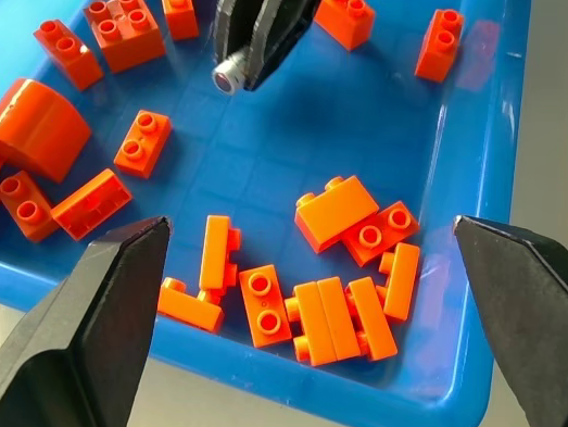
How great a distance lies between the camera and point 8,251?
171mm

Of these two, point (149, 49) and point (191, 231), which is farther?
point (149, 49)

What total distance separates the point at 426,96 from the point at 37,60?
7.51 inches

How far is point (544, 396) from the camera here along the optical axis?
2.75 inches

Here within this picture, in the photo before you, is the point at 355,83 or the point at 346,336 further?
the point at 355,83

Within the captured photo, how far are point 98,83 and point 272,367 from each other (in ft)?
0.547

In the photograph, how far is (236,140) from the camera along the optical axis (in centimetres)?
19.8

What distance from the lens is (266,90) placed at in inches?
8.25

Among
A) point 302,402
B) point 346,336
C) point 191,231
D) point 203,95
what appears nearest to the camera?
point 302,402

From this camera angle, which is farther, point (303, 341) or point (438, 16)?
point (438, 16)

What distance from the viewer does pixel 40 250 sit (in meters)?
0.172

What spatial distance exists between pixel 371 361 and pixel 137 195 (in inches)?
4.59

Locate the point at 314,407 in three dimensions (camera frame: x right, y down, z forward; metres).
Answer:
(0.008, 0.049, 0.108)

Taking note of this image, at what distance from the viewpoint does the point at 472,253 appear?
92 millimetres

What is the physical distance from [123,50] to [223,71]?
5.5 cm

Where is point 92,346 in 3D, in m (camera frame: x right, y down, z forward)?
(-0.028, 0.019, 0.062)

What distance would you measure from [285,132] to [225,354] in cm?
11.7

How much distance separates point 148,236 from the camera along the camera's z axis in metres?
0.085

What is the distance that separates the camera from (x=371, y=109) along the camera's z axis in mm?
207

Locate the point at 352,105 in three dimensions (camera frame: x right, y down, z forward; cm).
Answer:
(3.3, -5.2, 20.8)

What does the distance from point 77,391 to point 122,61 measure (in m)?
0.182

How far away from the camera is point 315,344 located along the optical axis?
0.149 m

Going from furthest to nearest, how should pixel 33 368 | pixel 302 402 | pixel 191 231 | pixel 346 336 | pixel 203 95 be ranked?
pixel 203 95 > pixel 191 231 > pixel 346 336 > pixel 302 402 > pixel 33 368
